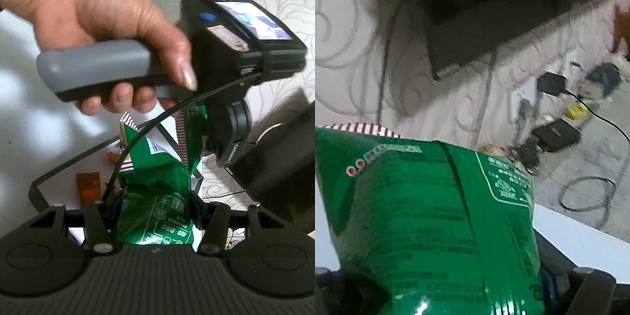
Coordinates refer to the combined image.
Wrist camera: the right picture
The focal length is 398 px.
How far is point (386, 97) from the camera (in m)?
0.640
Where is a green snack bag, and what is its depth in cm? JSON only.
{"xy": [435, 225], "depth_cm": 9.2}
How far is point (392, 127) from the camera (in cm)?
67.3
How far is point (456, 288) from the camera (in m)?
0.082
